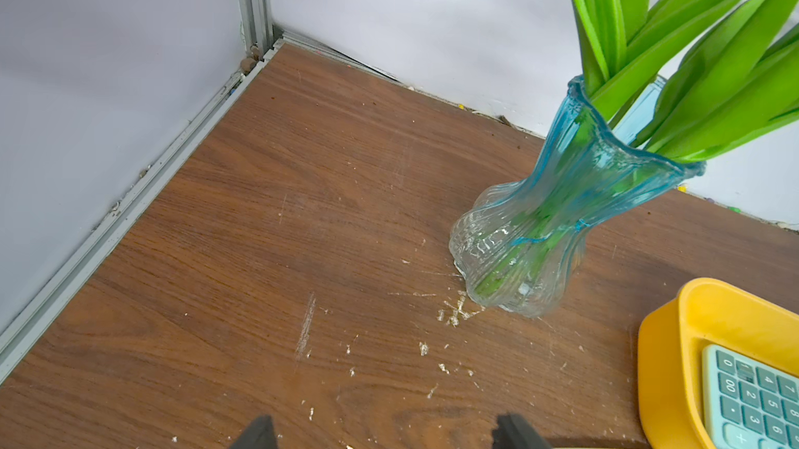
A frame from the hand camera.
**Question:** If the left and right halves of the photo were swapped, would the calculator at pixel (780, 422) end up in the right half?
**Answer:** no

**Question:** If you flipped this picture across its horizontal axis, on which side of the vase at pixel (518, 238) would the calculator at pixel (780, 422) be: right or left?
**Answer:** right

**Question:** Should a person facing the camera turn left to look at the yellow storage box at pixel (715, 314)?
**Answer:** yes

